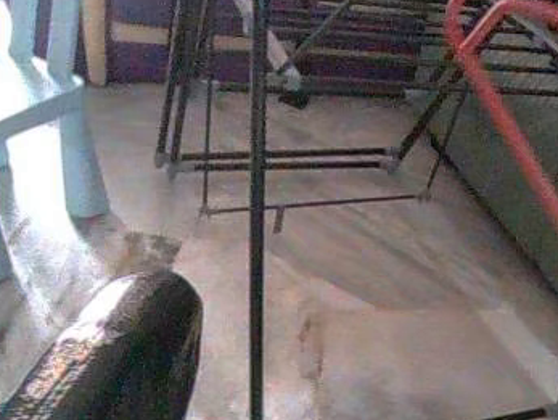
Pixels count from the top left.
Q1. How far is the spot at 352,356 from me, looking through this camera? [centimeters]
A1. The camera is 113.6 centimeters from the spot at 352,356.

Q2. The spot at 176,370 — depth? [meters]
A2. Around 0.090 meters.

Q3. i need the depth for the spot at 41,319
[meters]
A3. Somewhere near 1.130 meters.

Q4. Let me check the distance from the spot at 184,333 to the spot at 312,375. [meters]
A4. Somewhere around 1.036 meters.

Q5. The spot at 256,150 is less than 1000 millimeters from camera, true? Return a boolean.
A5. True

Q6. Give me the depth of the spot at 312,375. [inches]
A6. It's roughly 43.0 inches from the lens.

